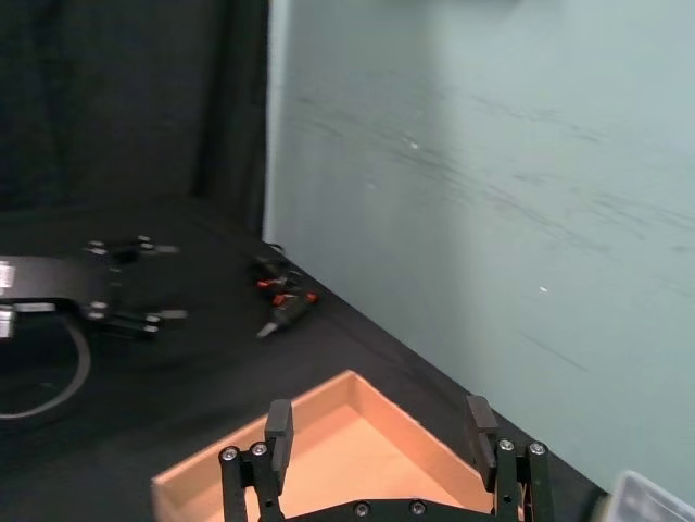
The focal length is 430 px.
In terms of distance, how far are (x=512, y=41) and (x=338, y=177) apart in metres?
0.454

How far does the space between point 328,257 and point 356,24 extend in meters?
0.514

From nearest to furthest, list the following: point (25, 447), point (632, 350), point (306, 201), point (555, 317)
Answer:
point (25, 447) → point (632, 350) → point (555, 317) → point (306, 201)

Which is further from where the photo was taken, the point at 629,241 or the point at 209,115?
the point at 209,115

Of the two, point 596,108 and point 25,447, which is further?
point 596,108

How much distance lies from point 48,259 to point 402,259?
646mm

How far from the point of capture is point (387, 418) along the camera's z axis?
40.8 centimetres

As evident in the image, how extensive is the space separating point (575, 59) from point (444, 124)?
0.732 feet

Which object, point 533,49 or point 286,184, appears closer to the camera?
point 533,49

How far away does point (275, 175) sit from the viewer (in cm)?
114.5

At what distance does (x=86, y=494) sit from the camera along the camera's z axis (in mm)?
316

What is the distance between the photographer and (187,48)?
81.3 centimetres

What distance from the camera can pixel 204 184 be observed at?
971 mm

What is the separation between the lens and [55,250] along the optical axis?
594 mm

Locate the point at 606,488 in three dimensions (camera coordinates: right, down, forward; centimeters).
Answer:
(41.5, 36.2, 67.6)

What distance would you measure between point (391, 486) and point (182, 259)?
0.432m

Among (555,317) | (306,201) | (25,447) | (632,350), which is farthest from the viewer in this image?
(306,201)

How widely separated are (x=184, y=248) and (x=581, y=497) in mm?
589

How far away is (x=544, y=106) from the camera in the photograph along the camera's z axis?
24.66 inches

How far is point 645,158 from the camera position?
21.65 inches

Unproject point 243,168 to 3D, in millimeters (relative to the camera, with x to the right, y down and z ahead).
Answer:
(-255, -233, 1061)

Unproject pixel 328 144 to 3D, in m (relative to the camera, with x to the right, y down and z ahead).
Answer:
(-0.042, -0.270, 0.981)

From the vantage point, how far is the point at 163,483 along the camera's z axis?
0.968 ft
